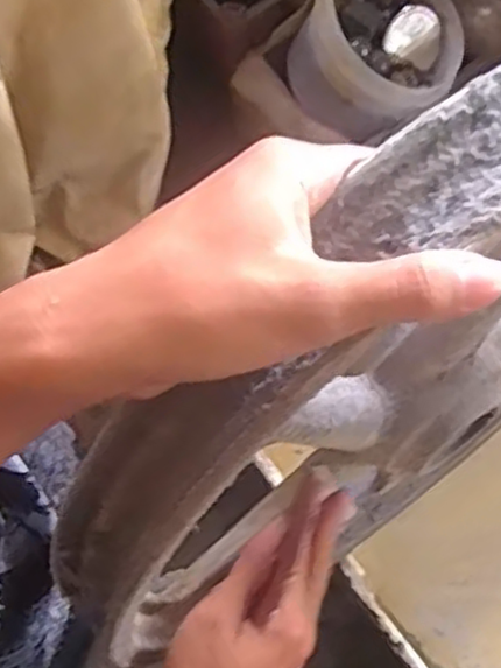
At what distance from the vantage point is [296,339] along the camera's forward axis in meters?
0.250

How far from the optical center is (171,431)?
312 mm

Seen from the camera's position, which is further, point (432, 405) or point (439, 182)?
point (432, 405)

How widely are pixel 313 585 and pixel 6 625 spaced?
26.1 centimetres

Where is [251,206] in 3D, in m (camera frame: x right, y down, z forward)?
(0.001, -0.040, 0.259)

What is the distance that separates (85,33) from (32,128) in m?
0.099

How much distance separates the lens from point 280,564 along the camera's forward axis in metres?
0.432

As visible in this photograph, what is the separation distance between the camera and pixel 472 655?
0.698 metres

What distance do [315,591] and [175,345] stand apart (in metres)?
0.267

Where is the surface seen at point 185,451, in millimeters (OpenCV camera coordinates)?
(-25, 46, 316)

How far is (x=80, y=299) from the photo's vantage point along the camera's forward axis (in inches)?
9.77

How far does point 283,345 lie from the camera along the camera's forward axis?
252 mm

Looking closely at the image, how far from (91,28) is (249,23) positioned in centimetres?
20.8

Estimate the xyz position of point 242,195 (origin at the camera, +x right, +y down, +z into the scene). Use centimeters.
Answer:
(-0.2, -4.3, 26.1)

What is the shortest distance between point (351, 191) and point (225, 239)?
0.055m

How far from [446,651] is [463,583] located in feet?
0.204

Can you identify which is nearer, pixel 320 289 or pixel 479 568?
pixel 320 289

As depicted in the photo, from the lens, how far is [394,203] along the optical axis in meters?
0.286

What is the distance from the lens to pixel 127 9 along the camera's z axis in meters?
0.671

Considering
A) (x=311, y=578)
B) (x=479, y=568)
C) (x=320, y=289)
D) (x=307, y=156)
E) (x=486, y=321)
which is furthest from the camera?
(x=479, y=568)

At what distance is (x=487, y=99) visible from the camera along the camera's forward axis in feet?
0.952

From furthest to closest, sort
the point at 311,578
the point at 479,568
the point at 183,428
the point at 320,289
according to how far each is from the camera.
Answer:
the point at 479,568 → the point at 311,578 → the point at 183,428 → the point at 320,289
